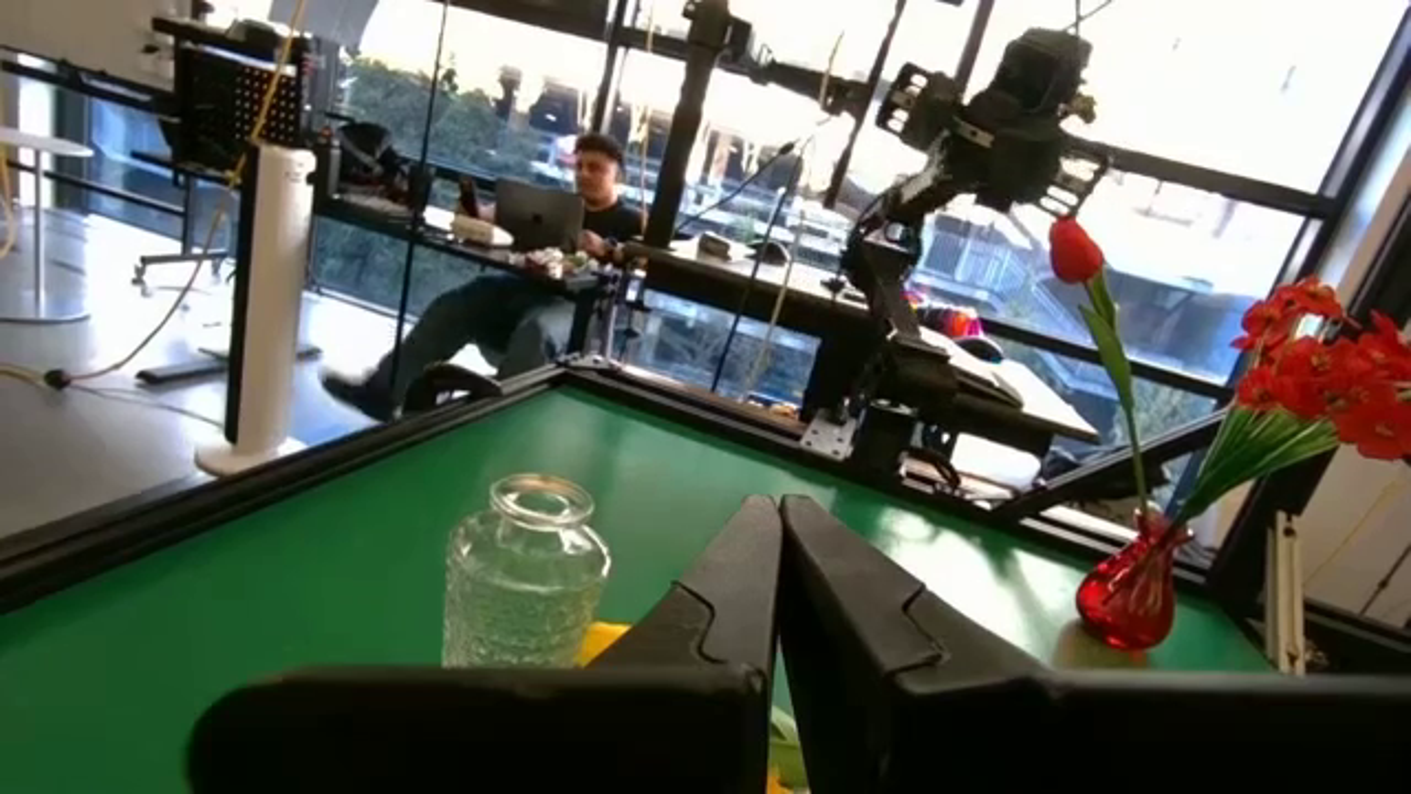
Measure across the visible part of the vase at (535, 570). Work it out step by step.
Actual size ~ 7.5 cm
Endpoints: (445, 567), (608, 574)
Size in the image = sqrt((608 - 445)**2 + (574 - 567)**2) = 163 px
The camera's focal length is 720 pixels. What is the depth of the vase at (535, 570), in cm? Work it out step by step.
Distance from the camera = focal length * actual size / size in the image = 720 * 7.5 / 163 = 33.1 cm
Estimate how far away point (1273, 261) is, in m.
3.02
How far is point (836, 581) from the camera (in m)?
0.07
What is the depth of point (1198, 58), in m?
2.85
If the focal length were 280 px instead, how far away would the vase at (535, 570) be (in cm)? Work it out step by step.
Distance from the camera = focal length * actual size / size in the image = 280 * 7.5 / 163 = 12.9 cm
